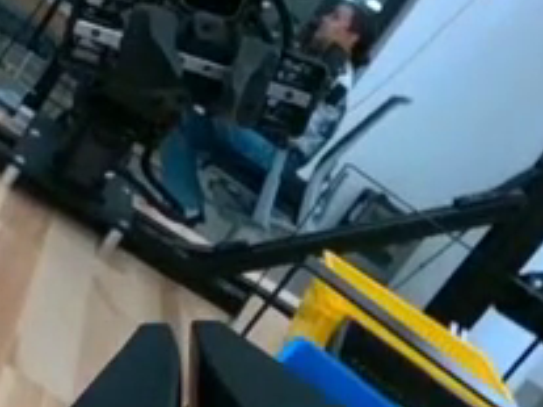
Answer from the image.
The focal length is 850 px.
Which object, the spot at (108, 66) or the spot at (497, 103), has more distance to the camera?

The spot at (497, 103).

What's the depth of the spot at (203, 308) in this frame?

0.8 metres.

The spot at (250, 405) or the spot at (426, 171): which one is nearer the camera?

The spot at (250, 405).

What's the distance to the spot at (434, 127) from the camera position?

4.7 metres.

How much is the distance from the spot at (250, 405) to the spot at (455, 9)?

4.7 metres.

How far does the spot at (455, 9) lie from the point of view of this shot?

4.6 metres.

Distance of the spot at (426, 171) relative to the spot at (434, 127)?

0.2 metres.

